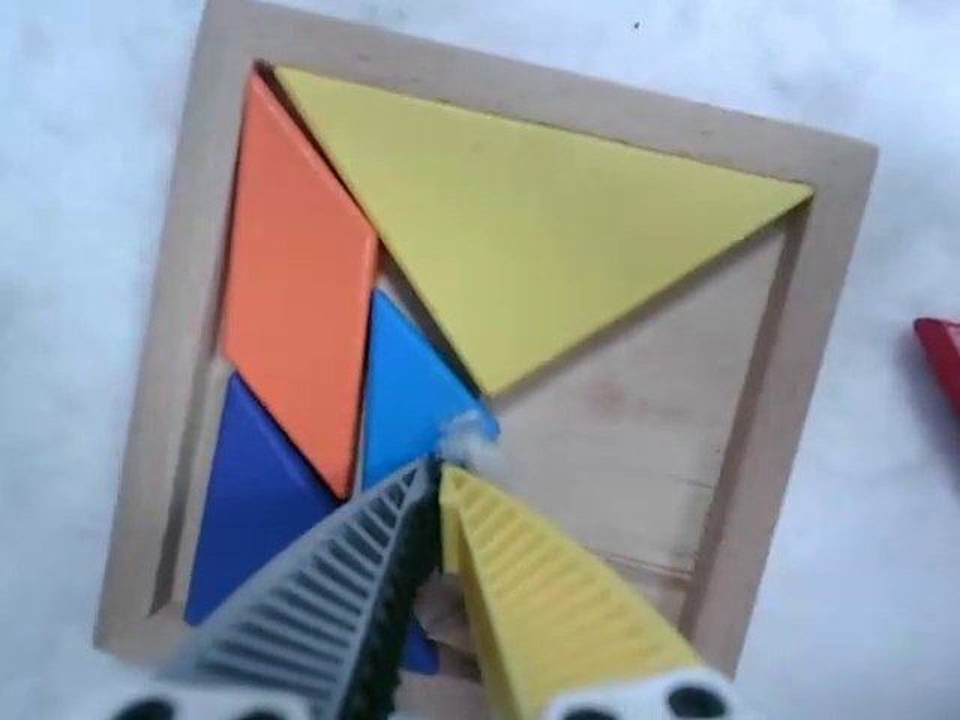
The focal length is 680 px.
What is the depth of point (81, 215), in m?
0.13
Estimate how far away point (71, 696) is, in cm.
13.5
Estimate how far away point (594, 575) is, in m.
0.10
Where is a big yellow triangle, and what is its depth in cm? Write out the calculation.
Pixel: (528, 231)
Opposite edges: (486, 391), (545, 126)
Apparent span = √((545 - 486)² + (391 - 126)²) = 271 px
Actual span ≈ 4.7 cm
Distance = focal length · actual span / apparent span = 680 · 4.7 / 271 = 11.8 cm
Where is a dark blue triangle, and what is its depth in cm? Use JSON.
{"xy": [267, 495], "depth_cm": 12.4}
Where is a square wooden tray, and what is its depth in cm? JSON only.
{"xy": [684, 398], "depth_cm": 12.9}
